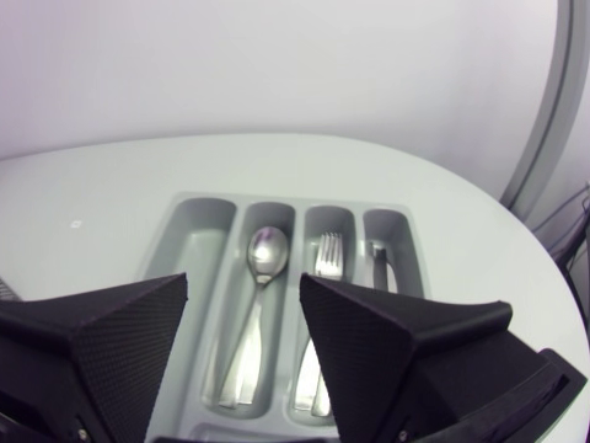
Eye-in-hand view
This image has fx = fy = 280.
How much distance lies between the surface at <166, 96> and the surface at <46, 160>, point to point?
38.5 centimeters.
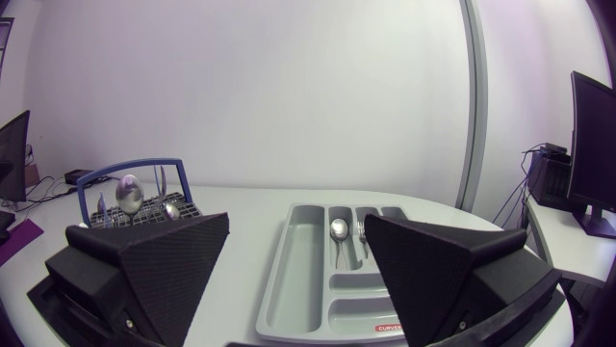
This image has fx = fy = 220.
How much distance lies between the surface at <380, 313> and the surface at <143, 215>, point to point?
41.6 centimeters.
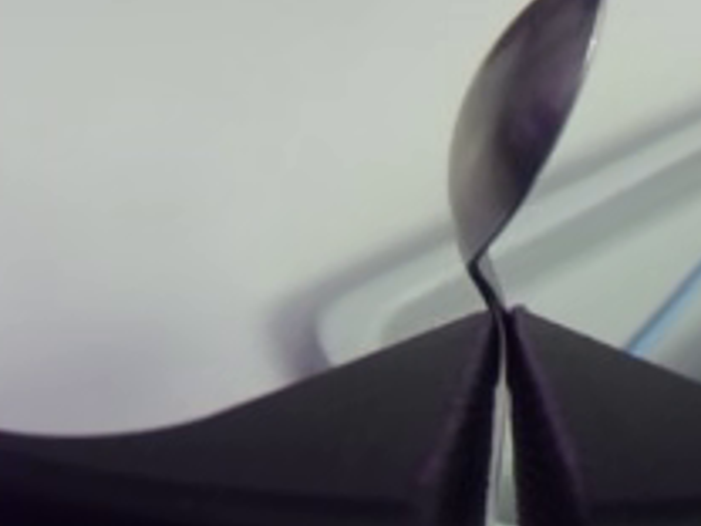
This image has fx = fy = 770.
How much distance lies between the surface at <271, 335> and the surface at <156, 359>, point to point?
3.8 centimeters.
